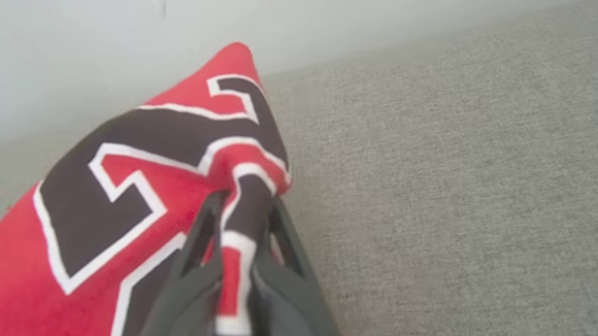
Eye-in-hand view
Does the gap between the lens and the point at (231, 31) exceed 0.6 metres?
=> No.
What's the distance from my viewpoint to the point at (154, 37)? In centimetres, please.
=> Approx. 44.0 centimetres.
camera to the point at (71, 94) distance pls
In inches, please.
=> Approx. 18.9 inches.
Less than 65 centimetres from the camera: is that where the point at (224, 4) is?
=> Yes.
